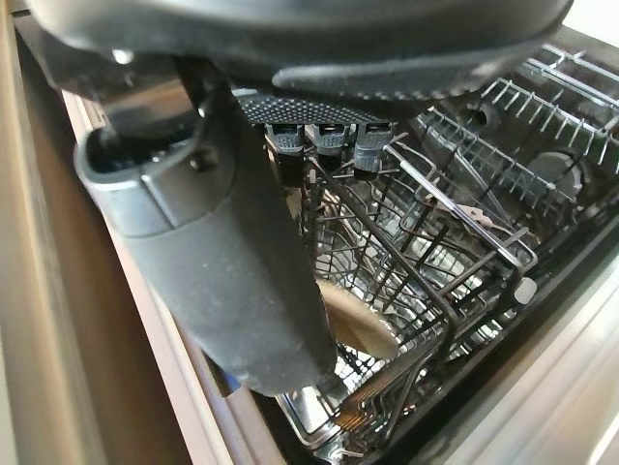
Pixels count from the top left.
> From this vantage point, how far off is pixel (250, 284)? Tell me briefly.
From where the picture was taken, pixel (250, 284) is about 66 mm away.
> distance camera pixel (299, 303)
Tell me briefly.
Pixel (299, 303) has a depth from the camera of 77 mm.
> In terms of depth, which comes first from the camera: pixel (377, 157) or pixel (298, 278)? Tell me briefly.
From the camera's viewpoint, the closer of pixel (377, 157) and pixel (298, 278) is pixel (298, 278).
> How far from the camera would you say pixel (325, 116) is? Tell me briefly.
From the viewpoint of this photo, pixel (325, 116) is 81 mm away.
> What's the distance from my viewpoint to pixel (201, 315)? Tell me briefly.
From the lens, pixel (201, 315) is about 69 mm away.
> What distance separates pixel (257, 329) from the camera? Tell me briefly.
The camera is separated from pixel (257, 329) by 74 mm.
